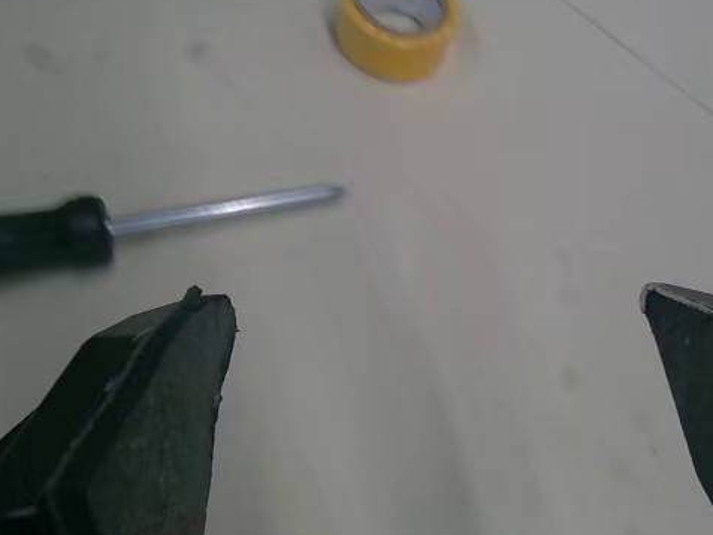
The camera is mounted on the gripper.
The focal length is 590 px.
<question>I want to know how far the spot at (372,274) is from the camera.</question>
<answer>I'd say 17.5 cm.</answer>
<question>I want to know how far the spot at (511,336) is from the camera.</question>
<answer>I'd say 17.2 cm.</answer>
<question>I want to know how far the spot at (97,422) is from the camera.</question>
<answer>I'd say 6.3 cm.</answer>
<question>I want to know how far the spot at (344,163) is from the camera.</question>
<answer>I'd say 19.0 cm.</answer>
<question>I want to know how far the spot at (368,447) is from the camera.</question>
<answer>I'd say 15.4 cm.</answer>
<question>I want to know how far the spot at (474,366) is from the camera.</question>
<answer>I'd say 16.7 cm.</answer>
